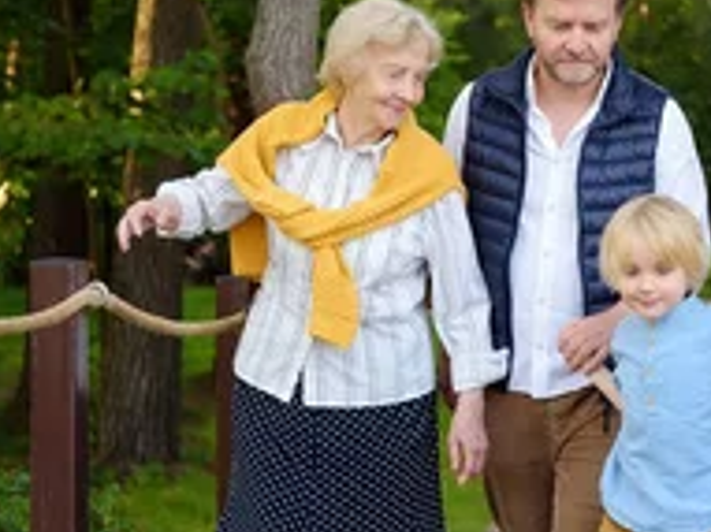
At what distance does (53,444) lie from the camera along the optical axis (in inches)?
191

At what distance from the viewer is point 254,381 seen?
5.22 m

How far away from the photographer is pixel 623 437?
4.79 m

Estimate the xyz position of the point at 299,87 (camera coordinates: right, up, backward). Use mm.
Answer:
(-184, 596, -7816)

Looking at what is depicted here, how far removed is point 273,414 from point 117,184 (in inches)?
349

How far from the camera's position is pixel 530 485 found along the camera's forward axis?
5.18 metres

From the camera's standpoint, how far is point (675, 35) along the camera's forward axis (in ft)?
157

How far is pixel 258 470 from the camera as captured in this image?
5187mm

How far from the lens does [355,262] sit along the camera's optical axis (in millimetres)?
5068

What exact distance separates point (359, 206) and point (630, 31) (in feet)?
138

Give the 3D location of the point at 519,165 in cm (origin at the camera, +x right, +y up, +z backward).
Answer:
(36, 22, -511)

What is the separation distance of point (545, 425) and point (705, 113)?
44669 millimetres

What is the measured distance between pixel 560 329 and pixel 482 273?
0.23 metres

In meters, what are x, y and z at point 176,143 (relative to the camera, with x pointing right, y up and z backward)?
(-0.94, 0.65, -12.45)

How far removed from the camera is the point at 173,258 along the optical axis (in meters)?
13.6

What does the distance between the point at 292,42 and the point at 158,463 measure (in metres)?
6.97

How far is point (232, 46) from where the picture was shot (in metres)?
14.3
